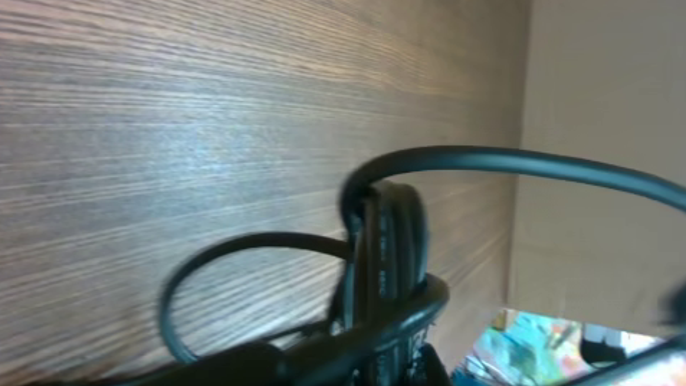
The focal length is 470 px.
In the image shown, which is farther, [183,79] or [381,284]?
[183,79]

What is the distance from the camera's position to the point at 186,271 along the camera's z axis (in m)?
0.264

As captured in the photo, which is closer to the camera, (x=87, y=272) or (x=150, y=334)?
(x=87, y=272)

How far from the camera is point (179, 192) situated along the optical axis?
0.255 metres

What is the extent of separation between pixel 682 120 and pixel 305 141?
0.700 meters

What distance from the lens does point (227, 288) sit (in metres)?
0.291

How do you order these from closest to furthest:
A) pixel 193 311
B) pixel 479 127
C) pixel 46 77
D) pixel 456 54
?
pixel 46 77
pixel 193 311
pixel 456 54
pixel 479 127

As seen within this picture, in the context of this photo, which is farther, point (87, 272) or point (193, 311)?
point (193, 311)

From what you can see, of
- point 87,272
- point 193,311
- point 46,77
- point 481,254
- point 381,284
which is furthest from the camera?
point 481,254

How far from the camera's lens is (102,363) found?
23.0 cm

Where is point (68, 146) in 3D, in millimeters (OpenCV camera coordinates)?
(-116, -20, 207)

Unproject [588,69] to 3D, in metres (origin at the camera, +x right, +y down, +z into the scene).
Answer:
(0.432, -0.216, 0.786)

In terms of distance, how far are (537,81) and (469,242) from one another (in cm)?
36.3

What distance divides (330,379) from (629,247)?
2.896 ft

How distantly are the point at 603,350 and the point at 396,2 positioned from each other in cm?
122.4

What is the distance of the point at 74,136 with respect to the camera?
0.684ft

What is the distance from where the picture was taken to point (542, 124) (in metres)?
0.840

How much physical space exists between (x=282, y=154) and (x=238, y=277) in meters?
0.085

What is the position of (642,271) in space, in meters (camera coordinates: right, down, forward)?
(0.533, 0.139, 0.781)

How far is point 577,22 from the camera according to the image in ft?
2.581

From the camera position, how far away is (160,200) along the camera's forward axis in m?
0.246

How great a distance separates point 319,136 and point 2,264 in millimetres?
208

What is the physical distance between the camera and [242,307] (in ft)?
0.992
